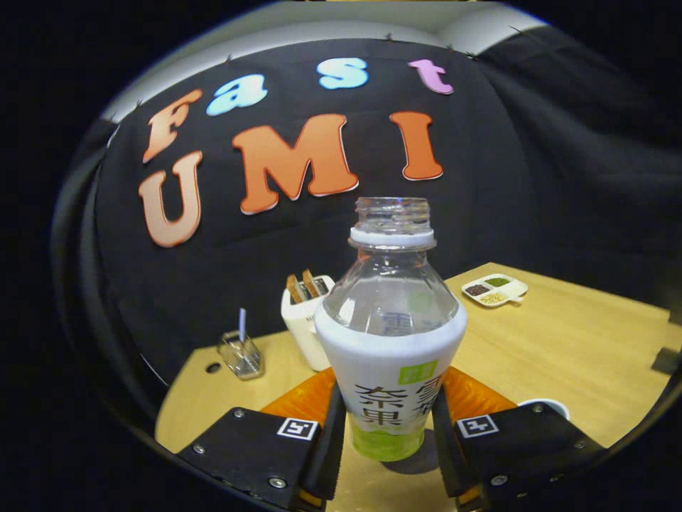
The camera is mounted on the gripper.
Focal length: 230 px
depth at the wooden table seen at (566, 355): 216 millimeters
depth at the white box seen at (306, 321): 386 millimeters
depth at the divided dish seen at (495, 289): 528 millimeters
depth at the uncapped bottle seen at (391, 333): 72 millimeters
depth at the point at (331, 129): 624 millimeters
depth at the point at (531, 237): 800 millimeters
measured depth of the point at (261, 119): 589 millimeters
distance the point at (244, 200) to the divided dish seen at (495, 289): 762 millimeters
